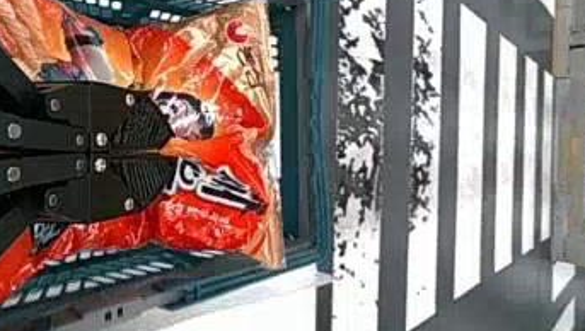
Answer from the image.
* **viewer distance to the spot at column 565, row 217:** 5.461 metres
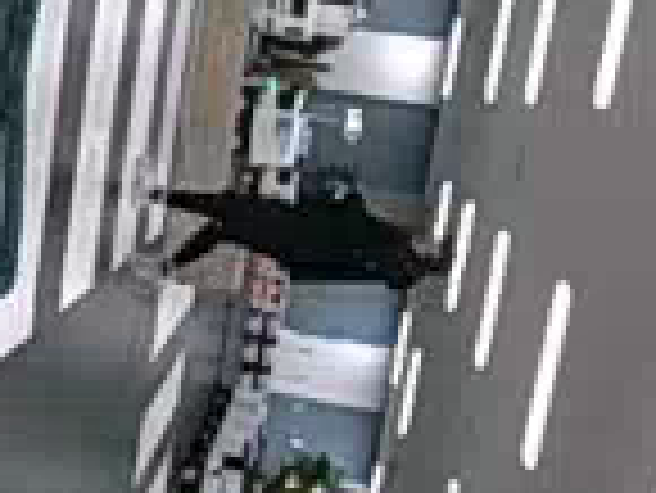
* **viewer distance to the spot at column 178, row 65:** 6.038 metres
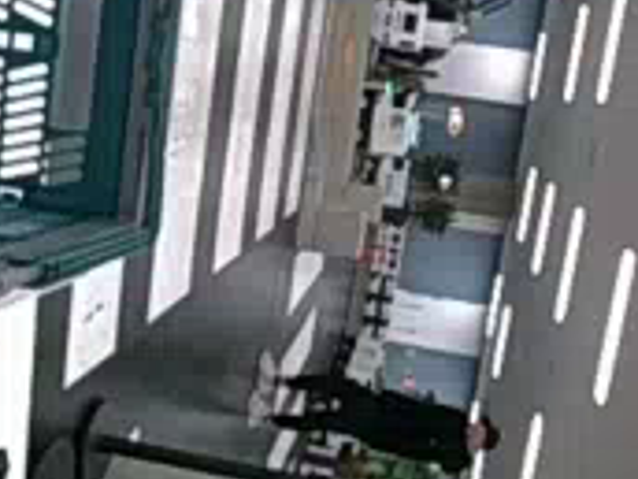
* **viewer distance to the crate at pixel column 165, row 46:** 0.426 metres
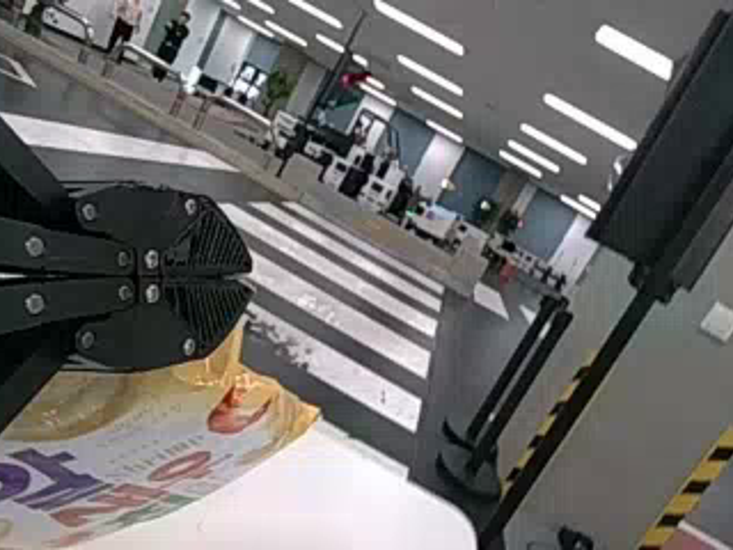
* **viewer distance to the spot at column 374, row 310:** 3.943 metres
